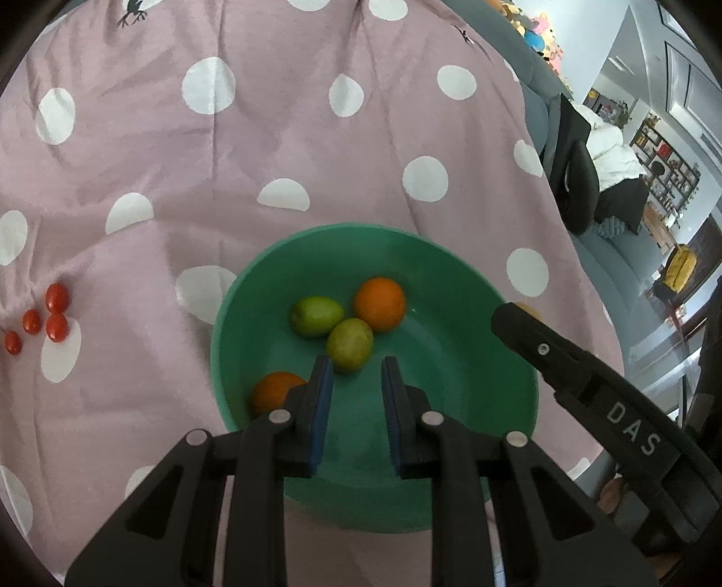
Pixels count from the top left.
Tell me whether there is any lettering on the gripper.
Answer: Yes, there is white lettering on the gripper.
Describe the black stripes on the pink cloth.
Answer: It has white polka dots, not black stripes.
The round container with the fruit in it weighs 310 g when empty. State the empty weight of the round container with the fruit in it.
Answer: 310 g
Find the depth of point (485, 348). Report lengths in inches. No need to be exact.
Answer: ~8 inches
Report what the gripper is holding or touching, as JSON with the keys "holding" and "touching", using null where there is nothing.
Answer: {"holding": null, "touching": null}
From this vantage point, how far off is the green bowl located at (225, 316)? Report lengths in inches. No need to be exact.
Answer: ~5 inches
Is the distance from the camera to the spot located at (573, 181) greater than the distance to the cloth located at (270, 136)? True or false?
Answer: true
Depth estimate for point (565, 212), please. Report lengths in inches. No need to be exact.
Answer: ~28 inches
